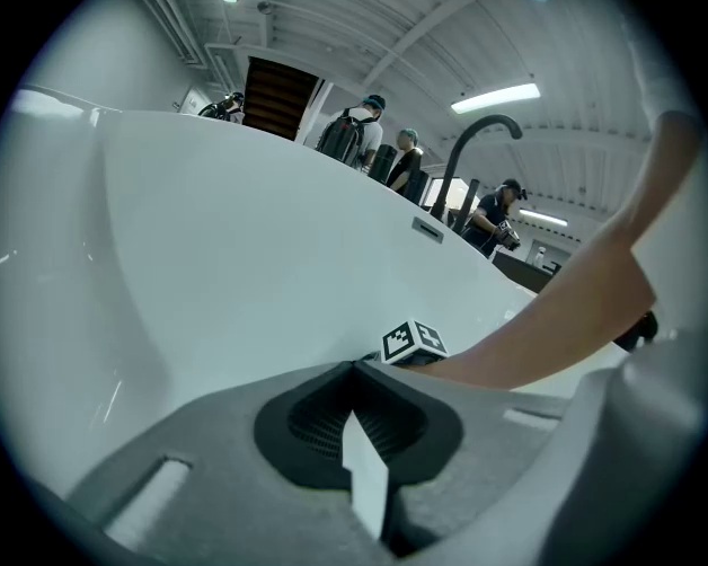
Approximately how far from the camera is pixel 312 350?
332 millimetres

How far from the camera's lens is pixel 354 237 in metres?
0.301

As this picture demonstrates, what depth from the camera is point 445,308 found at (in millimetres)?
469

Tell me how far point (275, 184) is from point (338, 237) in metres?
0.134

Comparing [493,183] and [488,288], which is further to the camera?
[493,183]

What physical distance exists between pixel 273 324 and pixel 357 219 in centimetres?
24.4

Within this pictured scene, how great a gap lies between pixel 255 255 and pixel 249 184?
0.109 meters

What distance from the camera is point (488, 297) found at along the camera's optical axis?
57.4 centimetres

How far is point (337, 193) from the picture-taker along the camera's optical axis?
265 mm

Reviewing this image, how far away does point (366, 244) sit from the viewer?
0.314 metres

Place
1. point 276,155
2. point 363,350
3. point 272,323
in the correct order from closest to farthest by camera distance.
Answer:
point 276,155
point 272,323
point 363,350

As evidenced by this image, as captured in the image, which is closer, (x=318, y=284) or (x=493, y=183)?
(x=318, y=284)

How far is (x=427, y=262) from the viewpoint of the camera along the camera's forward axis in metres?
0.388

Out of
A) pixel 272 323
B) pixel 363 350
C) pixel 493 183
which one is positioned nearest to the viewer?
pixel 272 323

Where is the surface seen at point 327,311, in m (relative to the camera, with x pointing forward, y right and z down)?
(0.324, -0.051, 0.056)

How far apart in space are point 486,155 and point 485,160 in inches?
8.12

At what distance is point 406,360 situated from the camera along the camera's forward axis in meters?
0.251

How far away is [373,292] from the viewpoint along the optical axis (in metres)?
0.351

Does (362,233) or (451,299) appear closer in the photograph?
(362,233)

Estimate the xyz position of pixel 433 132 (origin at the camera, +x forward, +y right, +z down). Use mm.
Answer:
(2472, 1550, -2940)

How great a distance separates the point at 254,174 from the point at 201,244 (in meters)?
0.132

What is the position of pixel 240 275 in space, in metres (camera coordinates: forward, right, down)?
(0.243, -0.181, -0.011)

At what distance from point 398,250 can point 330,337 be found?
22.9 centimetres
